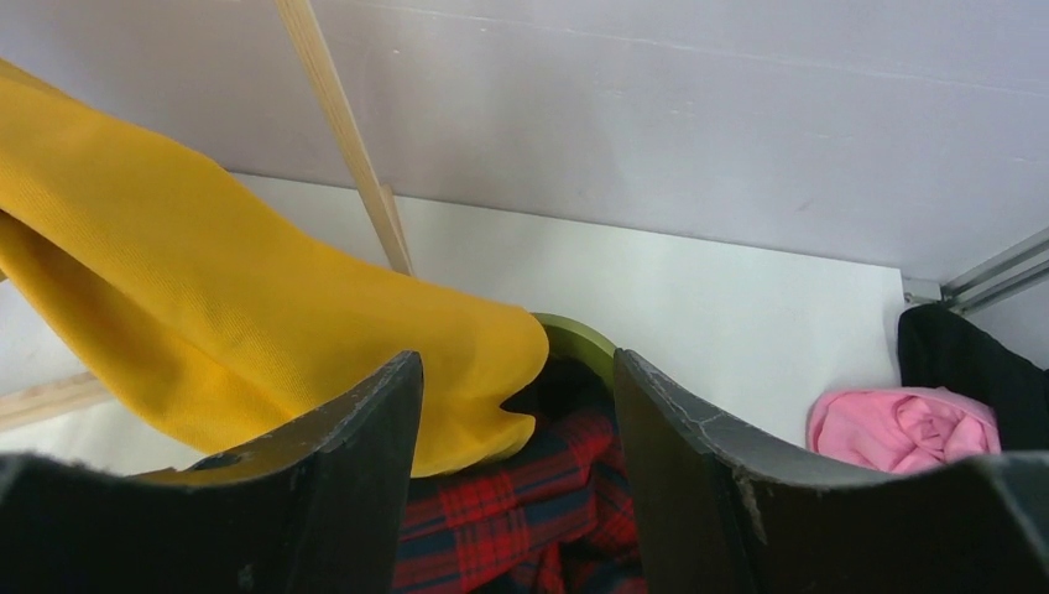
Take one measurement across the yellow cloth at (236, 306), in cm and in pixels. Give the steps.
True size ≈ 8.4 cm
Edge pixels: (174, 436), (280, 217)
Size in the image = √((280 − 174)² + (436 − 217)²) = 243 px
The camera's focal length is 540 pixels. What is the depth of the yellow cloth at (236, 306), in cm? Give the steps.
Distance from the camera = focal length × true size / size in the image = 540 × 8.4 / 243 = 18.7 cm
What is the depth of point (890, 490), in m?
0.042
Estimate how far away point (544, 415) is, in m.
0.348
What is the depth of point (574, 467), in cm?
29.5
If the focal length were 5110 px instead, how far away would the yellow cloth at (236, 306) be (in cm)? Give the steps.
Distance from the camera = focal length × true size / size in the image = 5110 × 8.4 / 243 = 176.6 cm
